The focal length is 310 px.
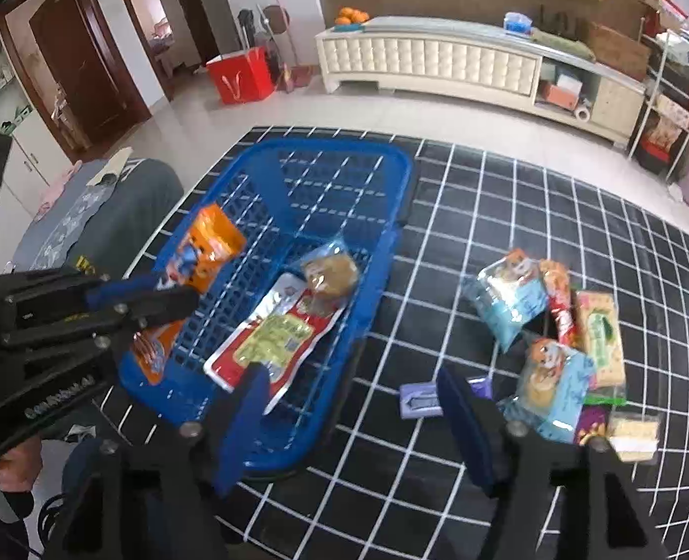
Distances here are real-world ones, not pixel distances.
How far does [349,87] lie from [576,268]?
1.643 metres

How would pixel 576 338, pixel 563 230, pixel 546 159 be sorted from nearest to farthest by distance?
1. pixel 576 338
2. pixel 563 230
3. pixel 546 159

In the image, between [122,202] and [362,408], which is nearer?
[362,408]

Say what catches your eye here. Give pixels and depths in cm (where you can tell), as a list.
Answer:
- red-and-white packet (272, 338): 28.3 cm
- long orange snack packet (207, 248): 13.9 cm
- small purple packet (419, 401): 22.4 cm
- blue mesh basket (387, 228)
- clear-wrapped brown bun (332, 273)

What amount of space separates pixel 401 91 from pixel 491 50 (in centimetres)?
55.5

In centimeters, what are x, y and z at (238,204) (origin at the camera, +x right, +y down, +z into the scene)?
(-10.2, -7.3, 27.7)

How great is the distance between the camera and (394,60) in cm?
120.0

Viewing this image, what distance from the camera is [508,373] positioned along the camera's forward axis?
238mm

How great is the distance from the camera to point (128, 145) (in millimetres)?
1865

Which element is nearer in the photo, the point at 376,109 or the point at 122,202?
the point at 122,202

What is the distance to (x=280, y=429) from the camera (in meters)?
0.245

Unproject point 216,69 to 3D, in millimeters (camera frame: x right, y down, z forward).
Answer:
(-790, -1291, 1432)

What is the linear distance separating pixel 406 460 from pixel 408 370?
7.9 cm

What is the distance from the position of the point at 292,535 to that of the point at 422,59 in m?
1.634

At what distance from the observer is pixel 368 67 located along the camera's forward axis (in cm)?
129.0

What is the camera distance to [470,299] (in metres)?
0.273

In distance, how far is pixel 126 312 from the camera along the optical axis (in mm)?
111

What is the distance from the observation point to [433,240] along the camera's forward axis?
12.93 inches
